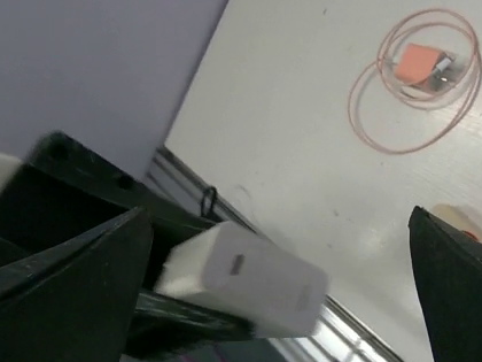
Prompt: 5 centimeters wide hole, the small white adapter pass or not
A: No B: Yes
Response: B

Prompt: Estimate the actual length of the small white adapter.
A: 6.9 centimeters B: 13.2 centimeters
Response: A

